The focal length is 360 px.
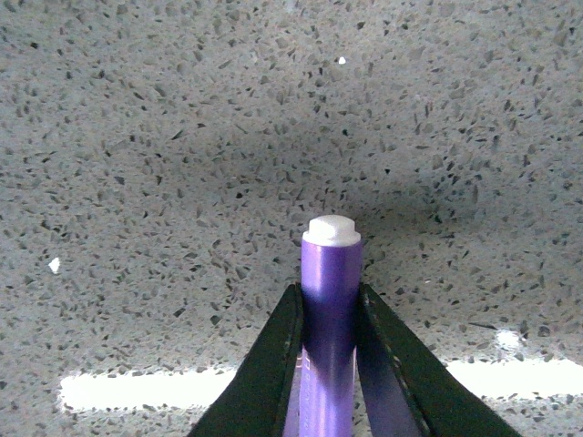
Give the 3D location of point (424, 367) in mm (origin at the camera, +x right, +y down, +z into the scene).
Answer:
(25, 27, 67)

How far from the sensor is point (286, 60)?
0.095 m

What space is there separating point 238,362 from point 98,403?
4.8 centimetres

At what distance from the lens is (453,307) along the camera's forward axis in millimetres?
103

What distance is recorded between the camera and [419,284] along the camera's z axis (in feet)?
0.335

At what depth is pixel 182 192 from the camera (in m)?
0.102

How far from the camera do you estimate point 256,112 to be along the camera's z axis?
0.098m

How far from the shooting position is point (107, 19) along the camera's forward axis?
96 millimetres

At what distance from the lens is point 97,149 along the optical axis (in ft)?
0.334

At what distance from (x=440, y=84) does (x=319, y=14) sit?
0.036 metres

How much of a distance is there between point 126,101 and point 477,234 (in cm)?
10.3

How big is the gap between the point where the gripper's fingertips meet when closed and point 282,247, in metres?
0.019

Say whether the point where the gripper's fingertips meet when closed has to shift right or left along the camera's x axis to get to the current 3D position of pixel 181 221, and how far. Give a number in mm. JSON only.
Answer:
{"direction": "left", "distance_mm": 40}

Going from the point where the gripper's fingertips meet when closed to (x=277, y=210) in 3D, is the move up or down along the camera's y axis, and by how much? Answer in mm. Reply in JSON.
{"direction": "up", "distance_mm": 25}

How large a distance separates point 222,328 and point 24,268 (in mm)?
63

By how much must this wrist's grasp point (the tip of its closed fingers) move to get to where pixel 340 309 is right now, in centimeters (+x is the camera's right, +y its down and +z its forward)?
(0.3, 0.0, -1.0)

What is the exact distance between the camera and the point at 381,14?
92mm

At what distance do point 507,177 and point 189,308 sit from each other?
9.6 centimetres

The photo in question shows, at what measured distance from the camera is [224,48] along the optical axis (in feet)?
0.313

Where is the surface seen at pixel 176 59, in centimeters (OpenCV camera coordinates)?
(-3.1, -4.4, 9.7)

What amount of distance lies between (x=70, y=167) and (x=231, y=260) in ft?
0.174

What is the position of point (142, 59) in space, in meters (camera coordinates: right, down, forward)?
(-0.040, -0.044, 0.097)
